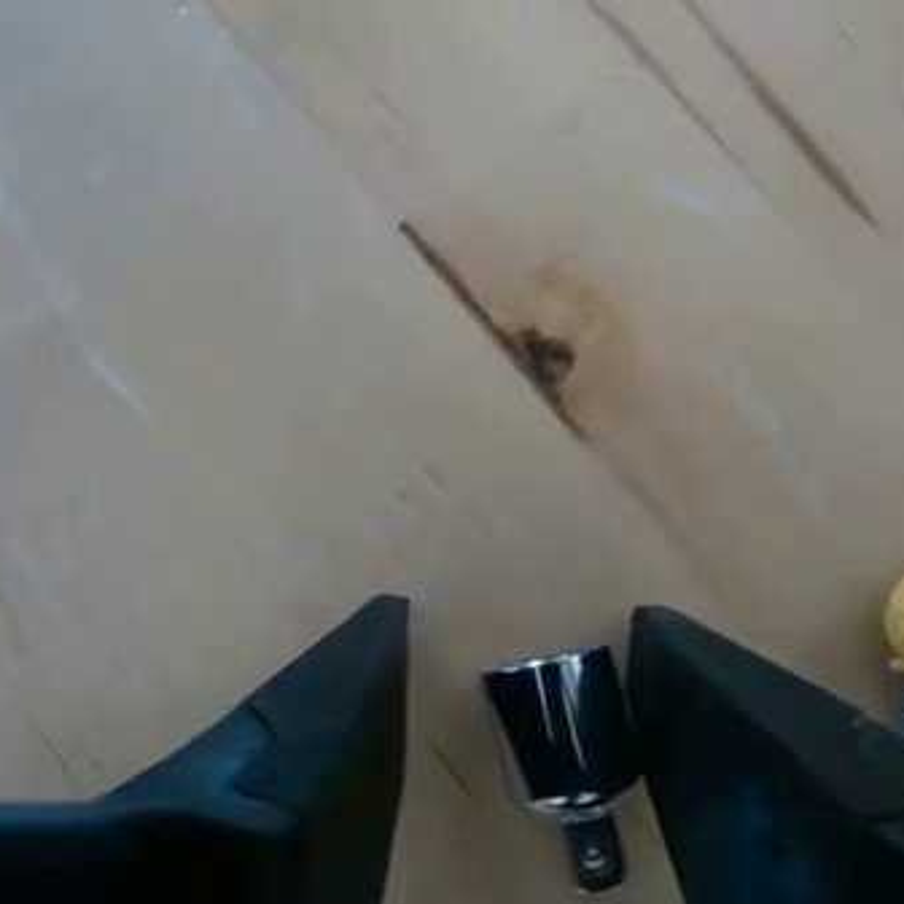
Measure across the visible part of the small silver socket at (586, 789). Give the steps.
Physical span ~ 2.5 cm
Opposite edges: (543, 659), (617, 881)
Apparent span = sqrt((617 - 543)**2 + (881 - 659)**2) = 234 px
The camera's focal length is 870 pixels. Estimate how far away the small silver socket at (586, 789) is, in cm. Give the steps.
Depth = focal length * physical span / apparent span = 870 * 2.5 / 234 = 9.3 cm
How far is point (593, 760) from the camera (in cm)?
9.3
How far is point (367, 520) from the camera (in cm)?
9.9
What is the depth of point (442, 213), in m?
0.10
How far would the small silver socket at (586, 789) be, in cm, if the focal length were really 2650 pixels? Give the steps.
Depth = focal length * physical span / apparent span = 2650 * 2.5 / 234 = 28.3 cm
